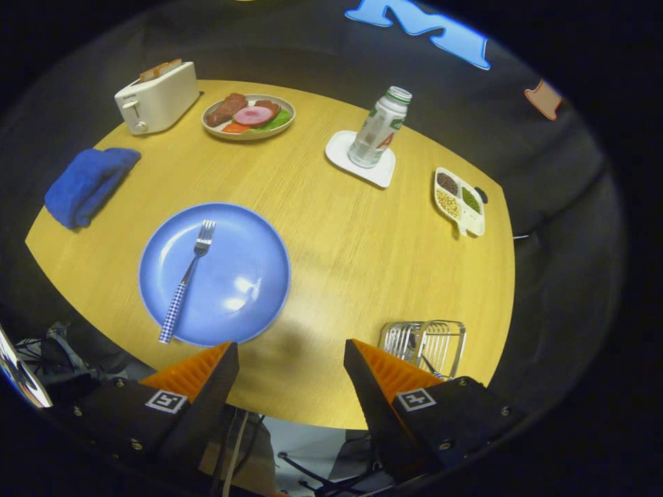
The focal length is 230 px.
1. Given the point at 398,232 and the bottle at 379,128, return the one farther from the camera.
point at 398,232
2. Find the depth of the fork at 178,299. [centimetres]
21.9
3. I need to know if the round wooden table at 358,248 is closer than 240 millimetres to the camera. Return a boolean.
false
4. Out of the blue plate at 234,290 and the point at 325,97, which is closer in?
blue plate at 234,290
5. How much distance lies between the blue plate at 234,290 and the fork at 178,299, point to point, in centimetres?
7.6
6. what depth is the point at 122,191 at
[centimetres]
27.7
